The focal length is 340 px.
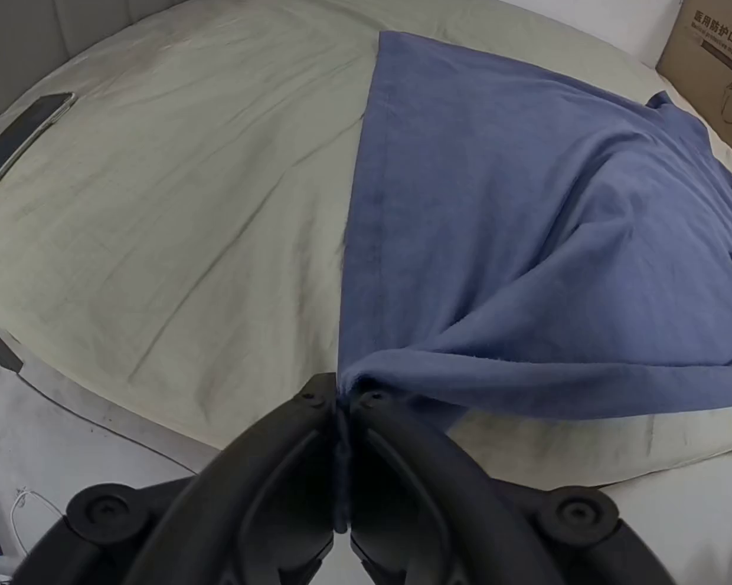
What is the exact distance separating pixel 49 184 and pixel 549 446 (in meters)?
0.369

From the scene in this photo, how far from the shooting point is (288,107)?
0.243 m

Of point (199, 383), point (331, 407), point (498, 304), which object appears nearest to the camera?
point (331, 407)

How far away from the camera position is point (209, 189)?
0.187 m

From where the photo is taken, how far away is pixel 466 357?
0.135 m

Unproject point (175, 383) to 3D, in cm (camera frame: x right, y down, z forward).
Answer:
(-8.3, 4.4, 13.1)

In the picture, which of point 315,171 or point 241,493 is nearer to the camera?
point 241,493

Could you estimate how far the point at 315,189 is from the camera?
0.197 metres

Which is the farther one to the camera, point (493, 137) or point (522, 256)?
point (493, 137)

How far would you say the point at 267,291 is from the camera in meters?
0.159

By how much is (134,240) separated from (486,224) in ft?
0.687

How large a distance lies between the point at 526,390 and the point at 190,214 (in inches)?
7.80

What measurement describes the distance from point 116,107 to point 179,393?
29.0 centimetres

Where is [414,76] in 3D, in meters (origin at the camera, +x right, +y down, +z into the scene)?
(0.052, -0.214, 0.286)

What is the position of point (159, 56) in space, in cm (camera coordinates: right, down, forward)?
(-25.7, -28.2, 28.8)

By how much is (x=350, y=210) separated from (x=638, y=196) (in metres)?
0.240

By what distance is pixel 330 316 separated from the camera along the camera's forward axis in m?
0.157

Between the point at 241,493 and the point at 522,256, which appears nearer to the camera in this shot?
the point at 241,493

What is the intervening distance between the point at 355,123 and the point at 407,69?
0.122m

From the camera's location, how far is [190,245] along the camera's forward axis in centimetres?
16.6

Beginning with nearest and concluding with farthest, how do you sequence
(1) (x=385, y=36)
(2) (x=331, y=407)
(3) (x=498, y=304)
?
1. (2) (x=331, y=407)
2. (3) (x=498, y=304)
3. (1) (x=385, y=36)

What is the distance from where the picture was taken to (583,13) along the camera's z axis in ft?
2.264

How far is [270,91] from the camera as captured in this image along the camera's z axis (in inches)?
10.02
